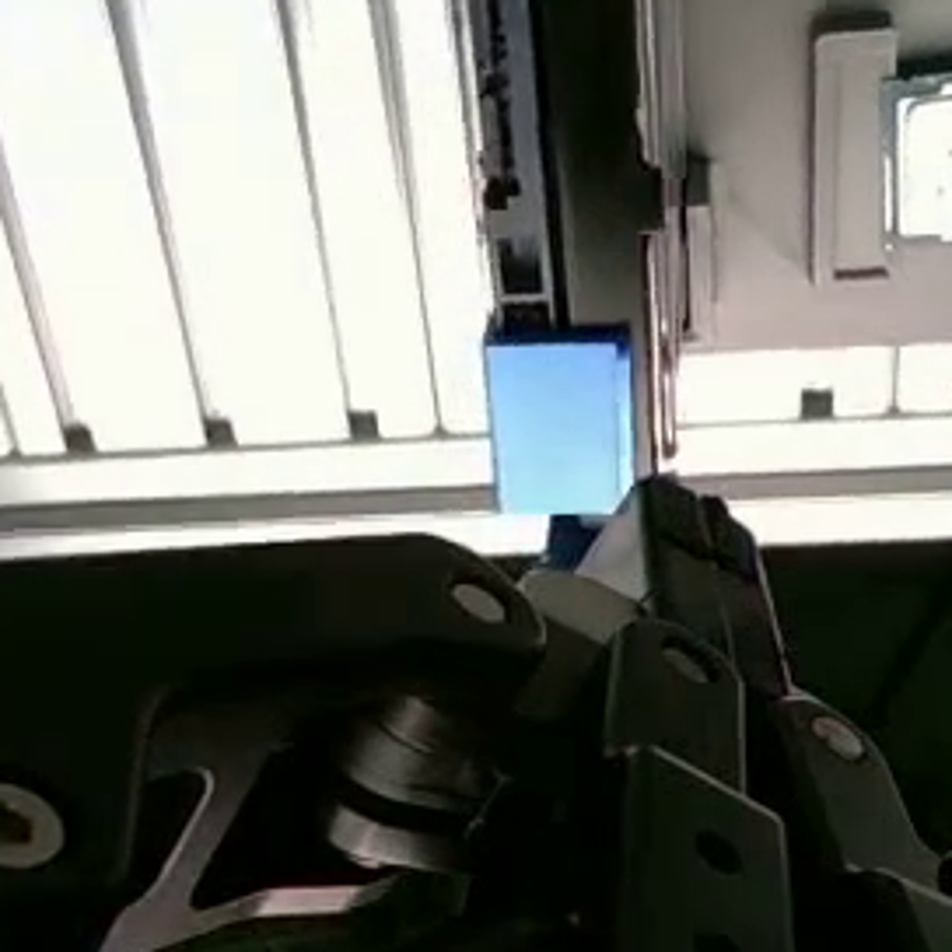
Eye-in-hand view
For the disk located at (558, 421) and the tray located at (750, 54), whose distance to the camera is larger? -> tray
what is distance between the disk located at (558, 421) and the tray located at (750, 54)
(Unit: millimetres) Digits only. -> 156
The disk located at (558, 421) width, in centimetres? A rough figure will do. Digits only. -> 2
